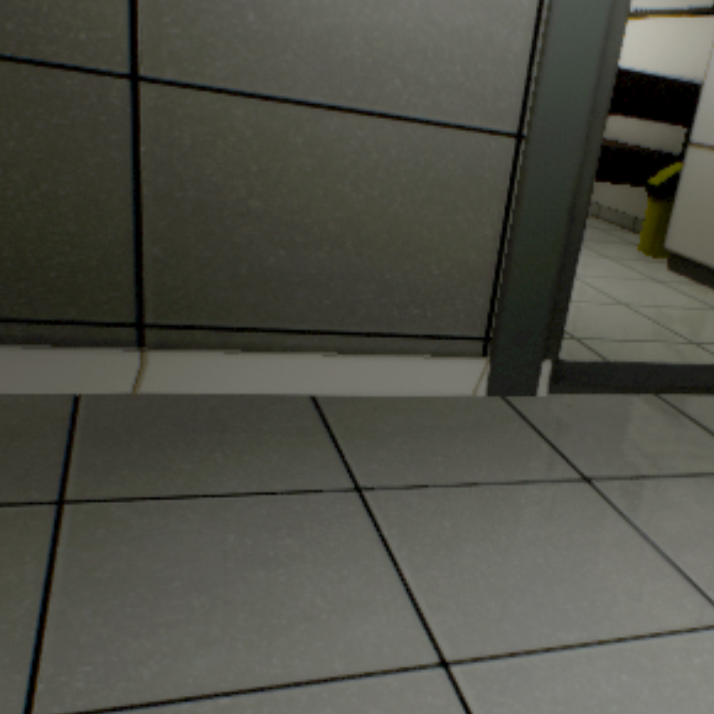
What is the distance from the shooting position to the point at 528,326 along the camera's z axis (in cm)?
199

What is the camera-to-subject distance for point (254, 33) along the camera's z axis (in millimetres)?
1670

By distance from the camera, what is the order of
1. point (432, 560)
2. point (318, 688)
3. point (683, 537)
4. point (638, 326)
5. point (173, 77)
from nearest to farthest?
point (318, 688), point (432, 560), point (683, 537), point (173, 77), point (638, 326)

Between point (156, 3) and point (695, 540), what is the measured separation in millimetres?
1430

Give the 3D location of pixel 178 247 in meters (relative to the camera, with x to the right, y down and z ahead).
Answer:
(-0.36, -0.22, 1.77)

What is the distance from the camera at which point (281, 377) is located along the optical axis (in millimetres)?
1898

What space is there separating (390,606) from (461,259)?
999 millimetres

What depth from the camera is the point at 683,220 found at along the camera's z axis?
393cm

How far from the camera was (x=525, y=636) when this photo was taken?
43.4 inches

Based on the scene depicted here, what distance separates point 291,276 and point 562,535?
851 mm

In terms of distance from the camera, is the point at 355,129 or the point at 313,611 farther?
the point at 355,129

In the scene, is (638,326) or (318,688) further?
(638,326)

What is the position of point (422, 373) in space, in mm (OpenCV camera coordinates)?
(174, 47, 1975)

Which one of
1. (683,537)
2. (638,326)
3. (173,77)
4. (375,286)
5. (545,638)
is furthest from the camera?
(638,326)

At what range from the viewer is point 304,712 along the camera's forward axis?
942mm

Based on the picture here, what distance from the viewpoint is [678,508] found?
5.00 feet

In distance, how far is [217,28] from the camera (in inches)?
65.1

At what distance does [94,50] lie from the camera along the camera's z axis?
1.63m

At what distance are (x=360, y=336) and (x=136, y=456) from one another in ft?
2.01

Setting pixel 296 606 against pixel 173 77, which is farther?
pixel 173 77

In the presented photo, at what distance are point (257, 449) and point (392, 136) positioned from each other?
2.43 ft

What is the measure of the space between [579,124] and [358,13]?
551 millimetres

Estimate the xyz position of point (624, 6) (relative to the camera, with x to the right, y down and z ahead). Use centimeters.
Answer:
(61, -78, 180)
